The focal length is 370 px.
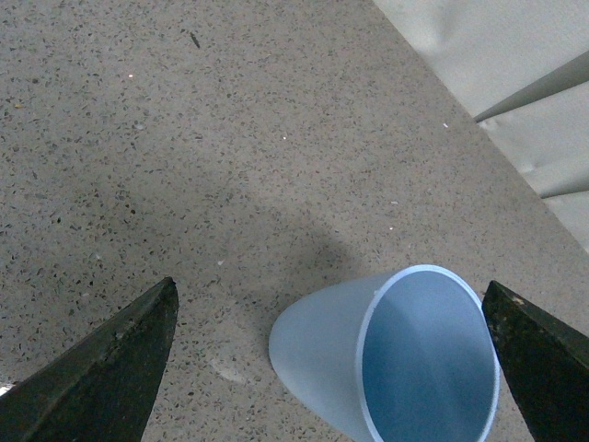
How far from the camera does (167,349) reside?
9.4cm

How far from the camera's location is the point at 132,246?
0.20m

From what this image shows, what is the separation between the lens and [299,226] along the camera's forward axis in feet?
0.82

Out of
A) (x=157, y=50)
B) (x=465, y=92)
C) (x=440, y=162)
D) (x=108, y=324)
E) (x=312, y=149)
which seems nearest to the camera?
(x=108, y=324)

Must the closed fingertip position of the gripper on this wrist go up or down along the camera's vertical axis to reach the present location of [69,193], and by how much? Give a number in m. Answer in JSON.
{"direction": "up", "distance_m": 0.038}

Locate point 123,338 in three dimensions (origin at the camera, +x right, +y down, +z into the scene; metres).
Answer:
(-0.035, 0.023, 0.075)

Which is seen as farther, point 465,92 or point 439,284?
point 465,92

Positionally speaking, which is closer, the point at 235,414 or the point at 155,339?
the point at 155,339

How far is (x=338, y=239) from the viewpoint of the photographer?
0.26 metres

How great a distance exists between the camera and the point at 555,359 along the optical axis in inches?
3.00

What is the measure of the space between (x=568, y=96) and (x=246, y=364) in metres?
0.34

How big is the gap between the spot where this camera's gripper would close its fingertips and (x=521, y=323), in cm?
4.7

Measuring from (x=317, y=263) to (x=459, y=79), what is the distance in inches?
9.91

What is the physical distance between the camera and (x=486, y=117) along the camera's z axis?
14.88 inches

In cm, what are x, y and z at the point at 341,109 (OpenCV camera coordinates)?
(3.8, -9.4, 29.4)

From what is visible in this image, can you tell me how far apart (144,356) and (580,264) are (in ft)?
1.66

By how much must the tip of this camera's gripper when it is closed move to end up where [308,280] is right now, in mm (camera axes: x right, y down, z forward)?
(1, 14, 142)

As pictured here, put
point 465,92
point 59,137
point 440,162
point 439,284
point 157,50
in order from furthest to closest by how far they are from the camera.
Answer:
point 465,92, point 440,162, point 157,50, point 59,137, point 439,284

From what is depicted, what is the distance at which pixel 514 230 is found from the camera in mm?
378

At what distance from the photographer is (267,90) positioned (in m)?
0.26

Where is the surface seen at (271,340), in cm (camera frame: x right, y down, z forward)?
(-1.3, 6.5, 21.2)

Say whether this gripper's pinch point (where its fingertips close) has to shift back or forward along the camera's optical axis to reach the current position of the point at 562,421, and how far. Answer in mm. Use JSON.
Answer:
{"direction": "back", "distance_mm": 26}

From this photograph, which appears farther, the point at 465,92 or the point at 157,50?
the point at 465,92

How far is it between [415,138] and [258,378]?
0.798ft

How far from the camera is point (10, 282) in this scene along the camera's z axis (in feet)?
0.55

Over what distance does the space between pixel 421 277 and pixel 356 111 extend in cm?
18.6

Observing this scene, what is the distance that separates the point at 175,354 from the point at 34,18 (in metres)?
0.20
